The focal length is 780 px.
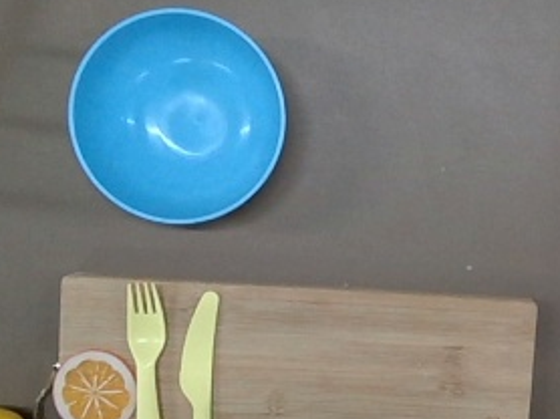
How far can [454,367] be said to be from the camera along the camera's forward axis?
535 mm

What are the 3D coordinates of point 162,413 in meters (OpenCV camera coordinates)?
(-0.079, 0.141, 0.559)

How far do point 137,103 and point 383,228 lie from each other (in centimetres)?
18.5

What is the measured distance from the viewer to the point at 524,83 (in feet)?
1.74

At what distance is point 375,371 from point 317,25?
24.4cm

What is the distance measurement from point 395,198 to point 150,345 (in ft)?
0.64

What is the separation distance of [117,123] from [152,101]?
2.7 cm

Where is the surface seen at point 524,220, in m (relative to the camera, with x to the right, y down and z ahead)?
(0.174, 0.008, 0.537)

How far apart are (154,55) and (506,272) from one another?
282 mm

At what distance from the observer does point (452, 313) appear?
533mm

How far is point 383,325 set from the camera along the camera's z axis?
539 mm

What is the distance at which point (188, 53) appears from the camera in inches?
20.91

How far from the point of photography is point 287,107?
0.55 metres

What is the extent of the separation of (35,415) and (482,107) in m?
0.38

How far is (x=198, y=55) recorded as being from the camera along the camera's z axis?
20.92 inches

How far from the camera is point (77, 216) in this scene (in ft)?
1.88

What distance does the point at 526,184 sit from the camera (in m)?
0.54

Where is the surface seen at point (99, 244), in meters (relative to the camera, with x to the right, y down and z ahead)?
(-0.122, 0.025, 0.573)
